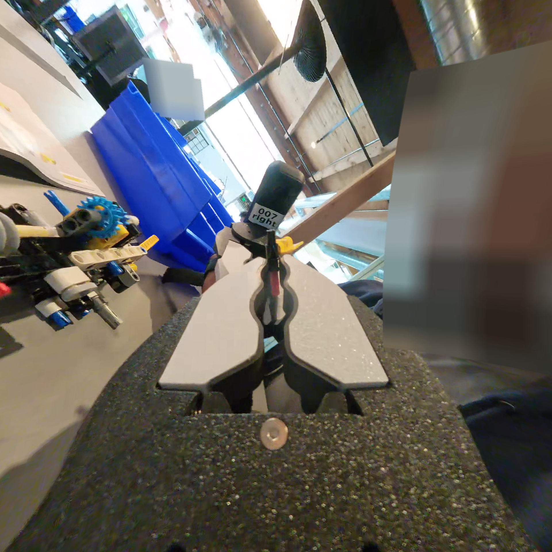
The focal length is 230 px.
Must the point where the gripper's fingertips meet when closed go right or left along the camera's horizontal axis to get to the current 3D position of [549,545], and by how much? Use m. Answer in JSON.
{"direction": "right", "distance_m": 0.168}

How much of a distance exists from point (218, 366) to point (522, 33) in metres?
2.529

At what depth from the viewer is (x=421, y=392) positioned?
0.061 meters

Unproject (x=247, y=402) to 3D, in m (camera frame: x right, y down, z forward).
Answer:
(-0.032, 0.140, 0.257)

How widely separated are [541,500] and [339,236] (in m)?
5.008

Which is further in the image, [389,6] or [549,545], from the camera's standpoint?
[389,6]

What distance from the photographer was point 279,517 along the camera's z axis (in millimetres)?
39

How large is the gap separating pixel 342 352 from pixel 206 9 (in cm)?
762.1

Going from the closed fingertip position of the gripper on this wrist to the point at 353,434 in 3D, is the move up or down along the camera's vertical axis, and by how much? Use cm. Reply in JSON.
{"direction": "down", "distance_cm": 4.3}

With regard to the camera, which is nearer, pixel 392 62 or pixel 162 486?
pixel 162 486

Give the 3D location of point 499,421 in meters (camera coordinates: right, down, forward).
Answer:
(0.190, 0.124, 0.197)

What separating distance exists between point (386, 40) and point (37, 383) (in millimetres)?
2676

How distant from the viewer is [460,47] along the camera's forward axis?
1.404 meters

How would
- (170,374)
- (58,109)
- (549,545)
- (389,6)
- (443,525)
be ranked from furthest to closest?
(389,6), (58,109), (549,545), (170,374), (443,525)

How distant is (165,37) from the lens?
14.963ft

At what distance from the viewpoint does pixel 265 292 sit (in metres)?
0.148

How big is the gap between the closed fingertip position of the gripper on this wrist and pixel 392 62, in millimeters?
2570

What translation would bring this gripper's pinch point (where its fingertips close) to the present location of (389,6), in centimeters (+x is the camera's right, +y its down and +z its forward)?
(82.8, -194.9, 153.7)

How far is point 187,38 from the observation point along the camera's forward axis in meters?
4.641

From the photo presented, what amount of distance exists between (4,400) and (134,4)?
23.304 feet

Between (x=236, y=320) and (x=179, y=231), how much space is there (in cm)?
24.0

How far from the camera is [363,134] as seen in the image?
147.16 inches

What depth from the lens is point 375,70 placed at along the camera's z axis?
6.156 ft

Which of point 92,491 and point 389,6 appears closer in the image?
point 92,491

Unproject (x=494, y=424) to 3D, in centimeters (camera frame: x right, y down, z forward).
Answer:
(18.5, 12.6, 19.7)

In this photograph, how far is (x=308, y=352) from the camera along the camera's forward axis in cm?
7.2

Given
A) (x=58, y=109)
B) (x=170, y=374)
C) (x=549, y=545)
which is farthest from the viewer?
(x=58, y=109)
